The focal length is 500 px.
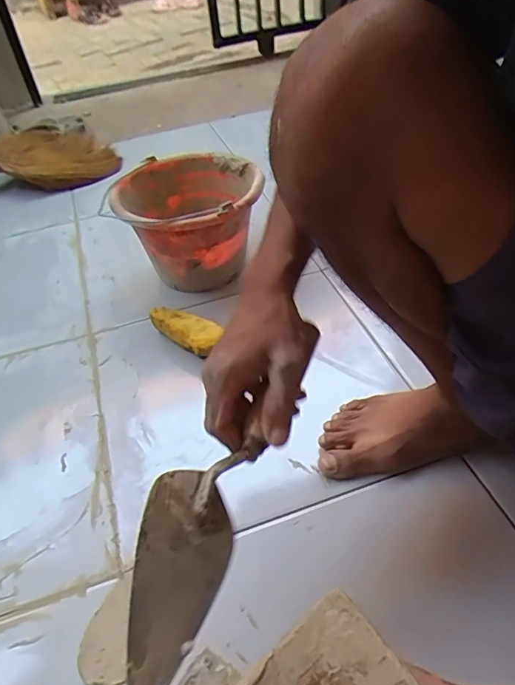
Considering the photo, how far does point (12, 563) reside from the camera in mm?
529

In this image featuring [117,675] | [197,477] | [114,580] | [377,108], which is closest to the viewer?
[377,108]

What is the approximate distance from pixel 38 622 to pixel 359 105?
526 millimetres

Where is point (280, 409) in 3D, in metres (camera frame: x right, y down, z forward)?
(0.018, 0.051, 0.383)

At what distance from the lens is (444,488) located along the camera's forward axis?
540 millimetres

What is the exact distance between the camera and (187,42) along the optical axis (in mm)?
2275

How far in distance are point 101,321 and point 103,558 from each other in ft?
1.24

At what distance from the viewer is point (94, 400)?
684 mm

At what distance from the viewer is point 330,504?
0.55 m

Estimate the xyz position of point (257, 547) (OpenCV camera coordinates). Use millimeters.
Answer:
(0, 213, 522)

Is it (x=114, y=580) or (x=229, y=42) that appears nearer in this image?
(x=114, y=580)

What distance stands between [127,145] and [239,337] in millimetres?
1059

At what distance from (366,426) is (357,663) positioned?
32.5 cm

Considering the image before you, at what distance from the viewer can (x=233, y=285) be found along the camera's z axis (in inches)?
32.55

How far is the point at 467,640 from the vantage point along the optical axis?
0.46m

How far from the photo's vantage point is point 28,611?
495 millimetres

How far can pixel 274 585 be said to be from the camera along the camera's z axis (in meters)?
0.49

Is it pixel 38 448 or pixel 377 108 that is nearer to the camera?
pixel 377 108

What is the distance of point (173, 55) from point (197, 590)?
2418 millimetres

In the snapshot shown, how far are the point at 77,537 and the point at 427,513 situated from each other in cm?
37.5

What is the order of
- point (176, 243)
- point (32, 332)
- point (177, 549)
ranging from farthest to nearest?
point (32, 332) > point (176, 243) > point (177, 549)

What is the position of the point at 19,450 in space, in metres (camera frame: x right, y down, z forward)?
(-0.301, 0.137, 0.637)

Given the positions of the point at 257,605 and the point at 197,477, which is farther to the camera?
the point at 257,605
